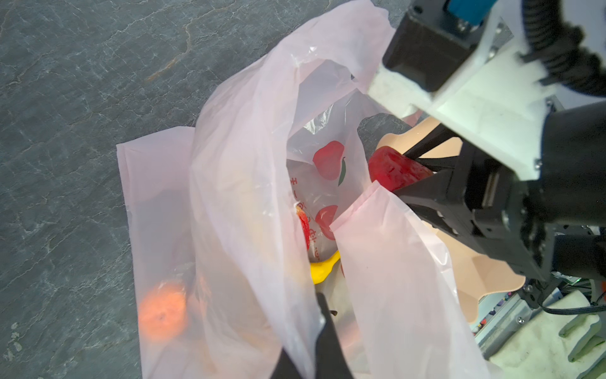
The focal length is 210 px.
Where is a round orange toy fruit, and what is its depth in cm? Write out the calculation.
Pixel: (163, 308)
Opposite edges: (138, 313), (185, 311)
Size in the image = sqrt((185 - 138)^2 + (313 - 311)^2) = 47 px
Real size ≈ 5.6 cm
Distance = focal length * real size / size in the image = 210 * 5.6 / 47 = 25.0 cm
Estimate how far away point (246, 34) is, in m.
0.355
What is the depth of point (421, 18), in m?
0.079
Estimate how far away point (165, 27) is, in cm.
33.4
